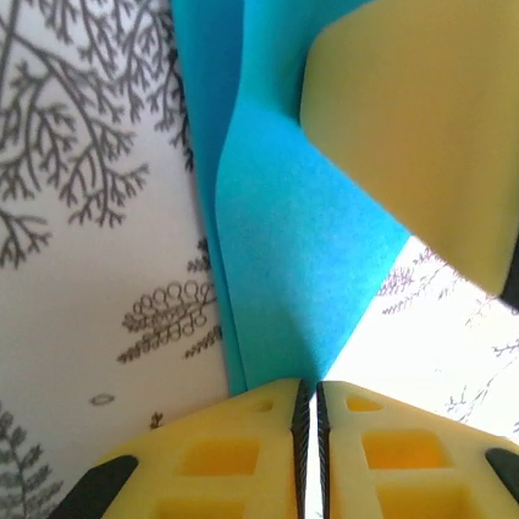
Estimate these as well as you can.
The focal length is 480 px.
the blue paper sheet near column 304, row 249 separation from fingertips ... 3.2 cm
